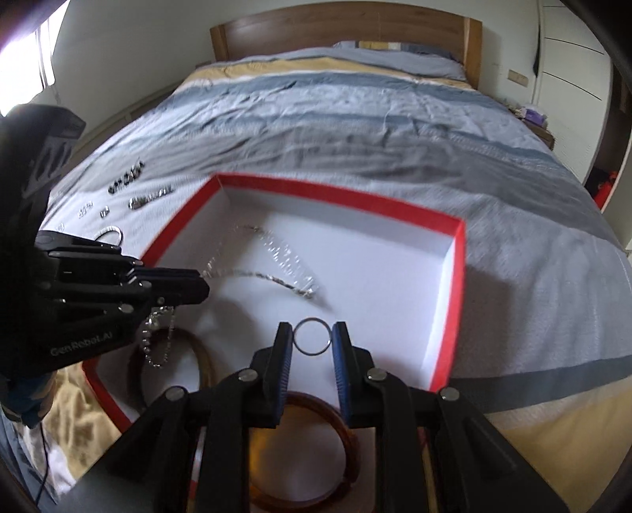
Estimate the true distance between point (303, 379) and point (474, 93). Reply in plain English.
Just about 117.0 cm.
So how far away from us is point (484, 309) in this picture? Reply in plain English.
Maybe 13.5 cm.
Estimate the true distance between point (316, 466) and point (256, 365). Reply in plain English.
7.5 cm
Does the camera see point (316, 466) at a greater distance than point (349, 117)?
No
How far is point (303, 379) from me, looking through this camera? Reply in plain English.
Depth: 12.9 cm.
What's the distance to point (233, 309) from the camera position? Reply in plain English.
Maybe 16.2 cm.
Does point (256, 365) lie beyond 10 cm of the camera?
No
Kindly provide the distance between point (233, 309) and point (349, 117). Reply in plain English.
39.5 cm
